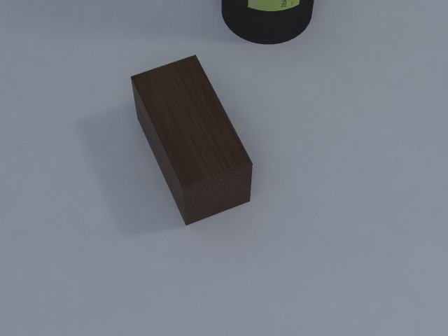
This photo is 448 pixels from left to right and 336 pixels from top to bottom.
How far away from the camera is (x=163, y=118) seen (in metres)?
0.54

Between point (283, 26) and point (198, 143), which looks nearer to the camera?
point (198, 143)

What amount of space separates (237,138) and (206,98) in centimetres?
3.9

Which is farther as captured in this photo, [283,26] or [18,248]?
[283,26]

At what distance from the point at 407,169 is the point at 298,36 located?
0.480 feet

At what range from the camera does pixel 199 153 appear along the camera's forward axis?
20.52 inches

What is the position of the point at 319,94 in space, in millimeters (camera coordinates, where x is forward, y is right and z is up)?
(614, 74, 58)

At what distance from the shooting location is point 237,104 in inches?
23.96

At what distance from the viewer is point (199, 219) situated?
555 millimetres

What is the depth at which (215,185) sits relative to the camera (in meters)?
0.52

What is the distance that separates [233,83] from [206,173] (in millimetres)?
128

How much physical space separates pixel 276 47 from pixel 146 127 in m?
0.14

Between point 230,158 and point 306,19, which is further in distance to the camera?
point 306,19

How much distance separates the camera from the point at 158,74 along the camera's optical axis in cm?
55.4

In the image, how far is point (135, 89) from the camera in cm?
55.4

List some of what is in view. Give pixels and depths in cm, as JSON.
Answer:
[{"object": "block", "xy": [192, 139], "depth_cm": 52.7}]

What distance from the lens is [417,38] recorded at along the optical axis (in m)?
0.64

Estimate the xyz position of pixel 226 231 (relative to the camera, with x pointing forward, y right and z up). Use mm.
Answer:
(554, 2, -44)
